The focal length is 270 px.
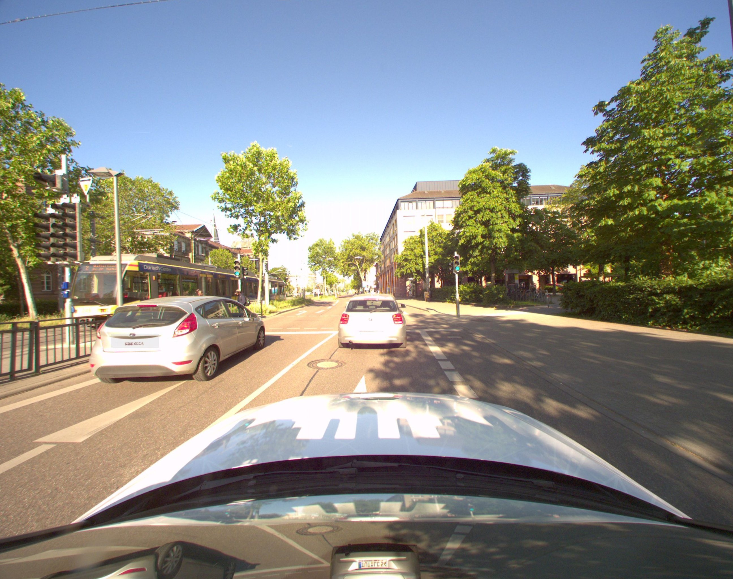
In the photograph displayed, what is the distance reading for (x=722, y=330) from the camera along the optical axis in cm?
728

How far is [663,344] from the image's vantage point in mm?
6342

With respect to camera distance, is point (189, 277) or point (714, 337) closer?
point (714, 337)

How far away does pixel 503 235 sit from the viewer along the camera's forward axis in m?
19.3

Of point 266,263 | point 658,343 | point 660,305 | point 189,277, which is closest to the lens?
point 658,343

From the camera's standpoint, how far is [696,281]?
7.91 meters

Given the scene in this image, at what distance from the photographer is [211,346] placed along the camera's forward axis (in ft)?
15.9

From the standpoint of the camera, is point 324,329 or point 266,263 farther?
point 266,263

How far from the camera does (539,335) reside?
27.0ft

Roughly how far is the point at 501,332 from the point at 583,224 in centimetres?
634

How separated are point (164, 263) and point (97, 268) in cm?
291

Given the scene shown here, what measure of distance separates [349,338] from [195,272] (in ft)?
46.5

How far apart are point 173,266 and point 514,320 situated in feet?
55.9

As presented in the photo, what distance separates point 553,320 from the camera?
11.3 metres

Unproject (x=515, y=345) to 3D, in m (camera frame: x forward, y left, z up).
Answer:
(7.04, -3.70, -1.46)

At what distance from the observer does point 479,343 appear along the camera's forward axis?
24.6 ft

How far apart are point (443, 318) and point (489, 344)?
712 cm

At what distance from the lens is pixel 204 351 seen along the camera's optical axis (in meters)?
4.60

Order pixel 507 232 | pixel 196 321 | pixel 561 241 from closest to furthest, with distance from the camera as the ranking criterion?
1. pixel 196 321
2. pixel 507 232
3. pixel 561 241

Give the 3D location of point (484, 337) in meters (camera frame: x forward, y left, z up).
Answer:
(8.52, -3.49, -1.52)

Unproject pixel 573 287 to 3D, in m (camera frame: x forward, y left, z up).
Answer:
(12.07, -8.87, 0.02)

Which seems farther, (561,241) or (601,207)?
(561,241)

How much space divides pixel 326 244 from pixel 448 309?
46063mm
